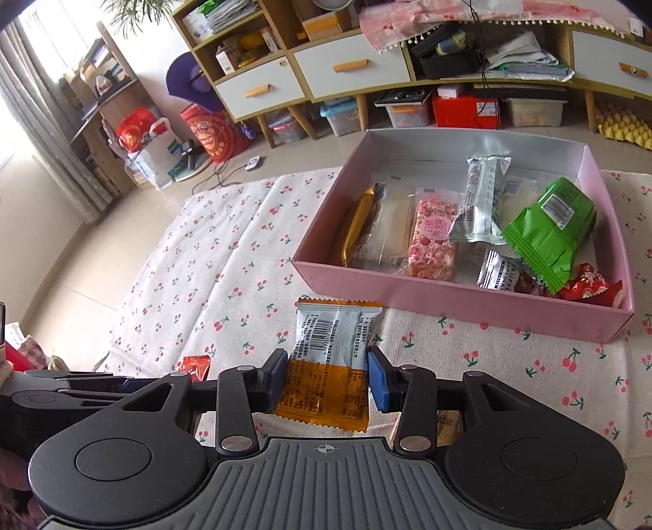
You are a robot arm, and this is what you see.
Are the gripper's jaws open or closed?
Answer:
They are open
From the camera's viewpoint, is the silver-and-yellow snack packet at (x=334, y=351) closer in than the pink box at (x=469, y=302)? Answer yes or no.
Answer:
Yes.
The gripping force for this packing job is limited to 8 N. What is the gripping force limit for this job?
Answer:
The gripping force limit is 8 N.
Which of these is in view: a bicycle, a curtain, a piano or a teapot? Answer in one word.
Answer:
Curtain
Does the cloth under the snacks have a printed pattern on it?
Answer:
Yes, it does
